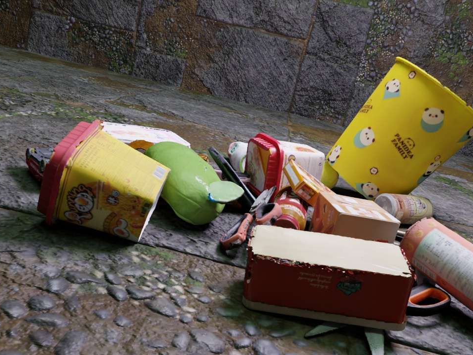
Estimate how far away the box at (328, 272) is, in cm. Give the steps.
Opposite edges: (246, 263), (411, 287)
Actual size ≈ 17.8 cm
Size in pixels = √((411 - 246)² + (287 - 263)²) = 167 px
Focal length ≈ 450 px
Depth = focal length × actual size / size in pixels = 450 × 17.8 / 167 = 48.0 cm
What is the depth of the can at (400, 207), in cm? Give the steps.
Opposite edges: (374, 201), (432, 205)
Actual size ≈ 11.5 cm
Size in pixels = √((432 - 374)² + (205 - 201)²) = 58 px
Depth = focal length × actual size / size in pixels = 450 × 11.5 / 58 = 89.2 cm
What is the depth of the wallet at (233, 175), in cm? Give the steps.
Opposite edges: (208, 148), (251, 206)
Actual size ≈ 12.2 cm
Size in pixels = √((251 - 208)² + (206 - 148)²) = 72 px
Depth = focal length × actual size / size in pixels = 450 × 12.2 / 72 = 76.2 cm
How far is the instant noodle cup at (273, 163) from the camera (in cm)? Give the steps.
Opposite edges: (245, 163), (324, 163)
Actual size ≈ 14.9 cm
Size in pixels = 324 - 245 = 79 px
Depth = focal length × actual size / size in pixels = 450 × 14.9 / 79 = 84.9 cm
